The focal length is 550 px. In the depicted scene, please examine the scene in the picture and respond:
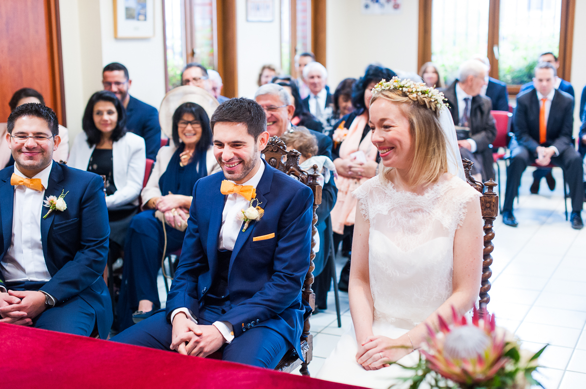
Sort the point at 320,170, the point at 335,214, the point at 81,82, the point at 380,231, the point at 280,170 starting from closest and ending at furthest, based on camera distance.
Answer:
1. the point at 380,231
2. the point at 280,170
3. the point at 320,170
4. the point at 335,214
5. the point at 81,82

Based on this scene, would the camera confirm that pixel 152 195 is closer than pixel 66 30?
Yes

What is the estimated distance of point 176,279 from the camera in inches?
82.2

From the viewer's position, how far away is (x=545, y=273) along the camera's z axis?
4.31 m

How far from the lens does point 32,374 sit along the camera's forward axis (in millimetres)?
1317

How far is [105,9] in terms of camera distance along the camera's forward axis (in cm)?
458

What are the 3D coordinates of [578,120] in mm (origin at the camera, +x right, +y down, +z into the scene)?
(4662, -1216, 8984)

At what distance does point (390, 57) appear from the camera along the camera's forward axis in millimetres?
10234

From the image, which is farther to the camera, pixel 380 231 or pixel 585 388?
pixel 585 388

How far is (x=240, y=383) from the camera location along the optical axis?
1258 mm

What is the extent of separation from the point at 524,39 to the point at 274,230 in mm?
8961

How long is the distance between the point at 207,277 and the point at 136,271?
124 centimetres

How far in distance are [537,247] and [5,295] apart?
443cm

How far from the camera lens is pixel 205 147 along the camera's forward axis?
3.55 m

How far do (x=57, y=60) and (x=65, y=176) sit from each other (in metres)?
2.48

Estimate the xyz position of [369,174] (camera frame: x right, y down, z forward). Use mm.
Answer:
(522, -135, 3760)

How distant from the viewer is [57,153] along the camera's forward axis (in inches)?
154

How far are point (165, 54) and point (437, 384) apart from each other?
4962 millimetres

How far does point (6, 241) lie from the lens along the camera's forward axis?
7.38 feet

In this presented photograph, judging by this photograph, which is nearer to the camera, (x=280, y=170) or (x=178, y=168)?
(x=280, y=170)

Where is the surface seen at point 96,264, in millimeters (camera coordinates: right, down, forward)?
(-828, 297, 2316)

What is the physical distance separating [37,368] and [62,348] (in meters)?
0.10

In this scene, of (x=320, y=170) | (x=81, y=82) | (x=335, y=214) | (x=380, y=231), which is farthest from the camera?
(x=81, y=82)
